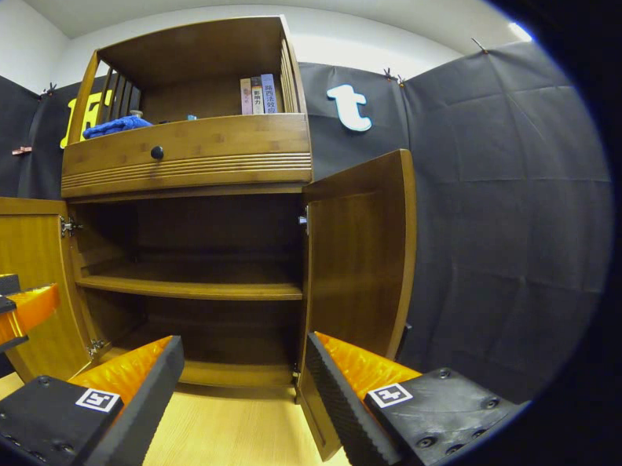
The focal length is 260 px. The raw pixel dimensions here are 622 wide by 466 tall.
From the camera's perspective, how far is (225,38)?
0.485 m

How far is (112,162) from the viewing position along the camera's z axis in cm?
36.3

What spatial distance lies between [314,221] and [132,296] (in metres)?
0.711

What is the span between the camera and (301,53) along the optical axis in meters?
0.960

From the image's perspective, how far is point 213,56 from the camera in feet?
1.865

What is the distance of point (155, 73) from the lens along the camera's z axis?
57.6 centimetres

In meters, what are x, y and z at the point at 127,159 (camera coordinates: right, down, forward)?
(-0.344, -0.165, 0.371)

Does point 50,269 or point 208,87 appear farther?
point 208,87

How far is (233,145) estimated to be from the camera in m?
0.415

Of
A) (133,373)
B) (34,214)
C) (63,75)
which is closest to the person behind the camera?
(133,373)

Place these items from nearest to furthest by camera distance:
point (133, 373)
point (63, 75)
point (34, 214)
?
point (133, 373) < point (34, 214) < point (63, 75)

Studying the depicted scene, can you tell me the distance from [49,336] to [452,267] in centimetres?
128.9

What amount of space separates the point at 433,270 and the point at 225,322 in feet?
2.888

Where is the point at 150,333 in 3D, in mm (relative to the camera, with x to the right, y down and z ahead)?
(-516, 406, 664)

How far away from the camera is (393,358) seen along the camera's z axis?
196mm

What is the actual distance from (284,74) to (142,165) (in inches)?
19.88

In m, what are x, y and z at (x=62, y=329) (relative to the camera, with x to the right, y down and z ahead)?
(-0.519, 0.264, 0.310)

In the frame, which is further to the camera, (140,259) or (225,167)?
(140,259)

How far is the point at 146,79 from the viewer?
0.596 meters

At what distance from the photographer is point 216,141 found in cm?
40.8

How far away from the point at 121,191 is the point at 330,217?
0.391 metres

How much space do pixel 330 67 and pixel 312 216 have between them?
104.6cm
